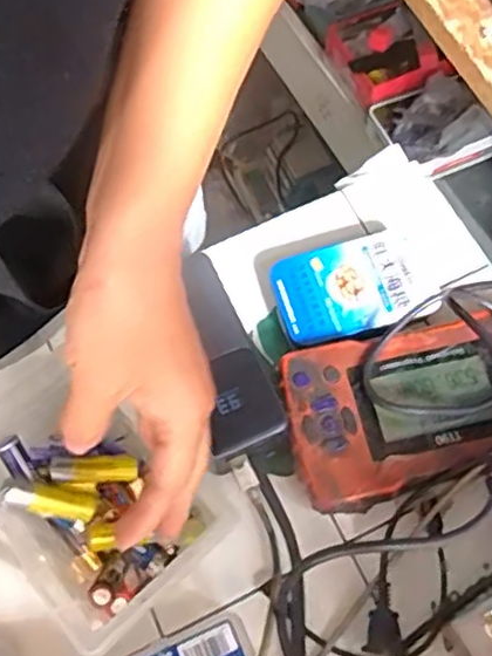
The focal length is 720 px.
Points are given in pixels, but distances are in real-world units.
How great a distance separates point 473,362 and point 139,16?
0.28m

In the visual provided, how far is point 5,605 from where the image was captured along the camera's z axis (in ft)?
1.40

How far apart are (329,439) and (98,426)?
0.572 feet

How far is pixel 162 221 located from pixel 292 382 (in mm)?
193

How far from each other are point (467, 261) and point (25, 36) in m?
0.36

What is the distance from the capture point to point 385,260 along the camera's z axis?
0.48 m

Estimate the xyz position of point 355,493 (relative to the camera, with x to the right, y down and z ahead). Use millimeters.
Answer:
(61, 92, 412)

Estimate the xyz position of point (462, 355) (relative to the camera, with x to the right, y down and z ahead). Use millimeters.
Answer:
(131, 15, 443)

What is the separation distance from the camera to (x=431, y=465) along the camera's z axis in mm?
417

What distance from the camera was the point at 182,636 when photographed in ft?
1.30

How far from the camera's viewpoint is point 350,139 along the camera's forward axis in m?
0.77

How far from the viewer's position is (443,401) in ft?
1.42

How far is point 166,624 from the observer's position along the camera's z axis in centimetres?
42.3

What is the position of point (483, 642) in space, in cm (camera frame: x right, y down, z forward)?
(11.9, 15.6, 37.4)

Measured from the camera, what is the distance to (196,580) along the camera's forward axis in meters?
0.43

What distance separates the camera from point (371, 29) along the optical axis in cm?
69.0
